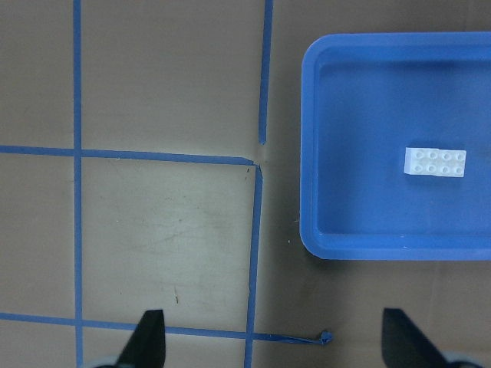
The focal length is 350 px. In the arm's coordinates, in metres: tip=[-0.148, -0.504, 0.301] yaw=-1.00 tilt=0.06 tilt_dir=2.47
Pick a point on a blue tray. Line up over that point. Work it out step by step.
Blue tray: at (382, 93)
Spot straight below the gripper: (269, 200)
Offset right in the picture ~ 0.139 m
Offset up in the picture ~ 0.134 m
Picture right, in the arm's axes = (cos(yaw), sin(yaw)) = (cos(-1.00), sin(-1.00)) = (0.540, -0.841)
Picture up, in the arm's axes = (-sin(yaw), cos(yaw)) = (0.841, 0.540)
Move = offset right * picture right + offset up * picture up = 0.139 * (0.540, -0.841) + 0.134 * (0.841, 0.540) = (0.188, -0.045) m
Goal = tip + move = (-0.148, -0.504) + (0.188, -0.045) = (0.040, -0.549) m
Length of the move = sqrt(0.188**2 + (-0.045)**2) = 0.193 m
Lined up to begin with (within 0.02 m)? 0.193 >= 0.02, so no
